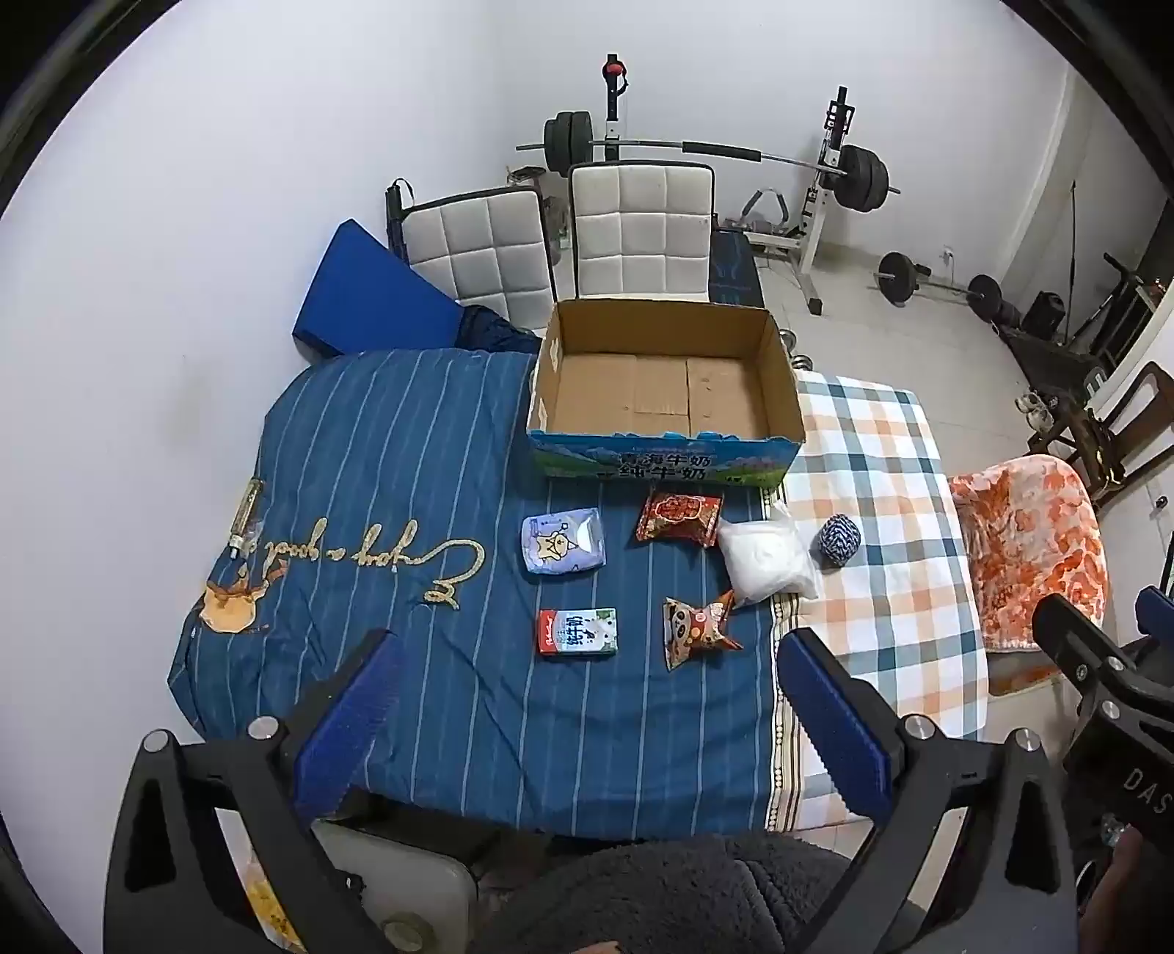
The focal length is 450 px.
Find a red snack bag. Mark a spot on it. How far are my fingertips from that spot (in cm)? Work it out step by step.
Where the fingertips would meet: at (588, 615), depth ≈ 13.1 cm
Red snack bag: at (670, 514), depth ≈ 54.7 cm
Ahead = object depth - fingertip depth = 54.7 - 13.1 = 41.6 cm
Right of the fingertips ≈ 9.9 cm
Down from the fingertips ≈ -1.4 cm
Straight-line distance = √(ahead² + right² + down²) = √(41.6² + 9.9² + (-1.4)²) = 42.8 cm
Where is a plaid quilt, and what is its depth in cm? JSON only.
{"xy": [899, 617], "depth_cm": 48.5}
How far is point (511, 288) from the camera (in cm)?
111.0
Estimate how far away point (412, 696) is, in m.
0.478
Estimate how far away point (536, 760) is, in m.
0.441
